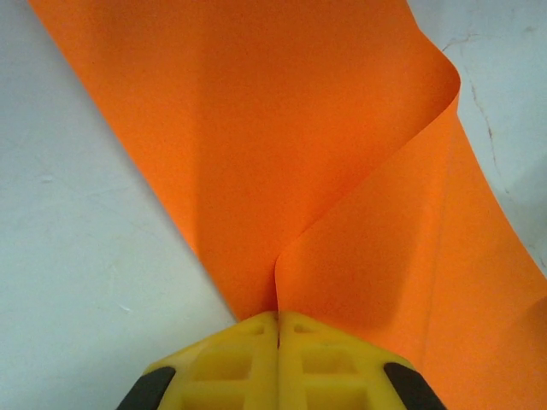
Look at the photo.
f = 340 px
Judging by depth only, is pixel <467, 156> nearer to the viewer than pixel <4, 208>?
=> no
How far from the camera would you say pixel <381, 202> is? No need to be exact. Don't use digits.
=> ten centimetres
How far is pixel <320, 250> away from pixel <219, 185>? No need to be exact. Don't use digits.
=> three centimetres
